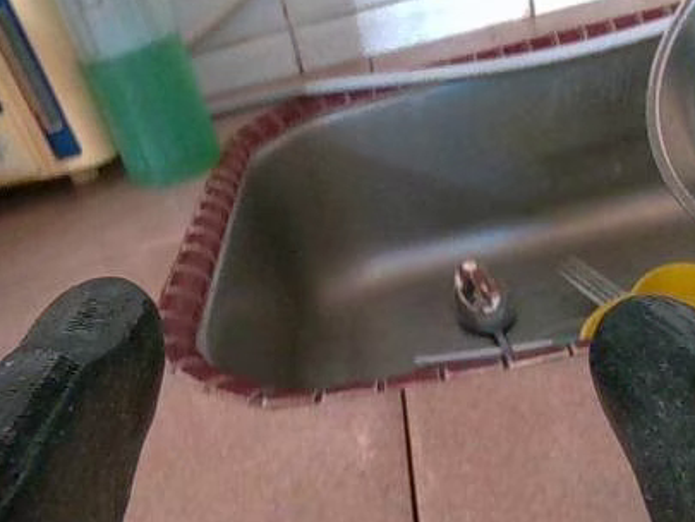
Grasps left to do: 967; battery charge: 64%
Prompt: From the camera, how far is pixel (690, 189)?
Response: About 29.7 cm from the camera.

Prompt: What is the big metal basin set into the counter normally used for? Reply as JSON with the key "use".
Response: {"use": "washing dishes"}

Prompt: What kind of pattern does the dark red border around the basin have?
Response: Repeated small tile segments

Prompt: I'm wondering how far pixel (448, 263) is from the point at (476, 297).
Response: Looks like 4.8 cm.

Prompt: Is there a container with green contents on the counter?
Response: Yes, a clear container with green contents stands at the upper left.

Prompt: Could you tell me how far apart pixel (541, 280) and pixel (356, 256) really are?
Response: approx 13.4 cm

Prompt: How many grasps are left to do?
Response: 967 grasps

Prompt: At what distance from the camera does the point at (476, 297) appear?
Response: Maybe 48.9 cm.

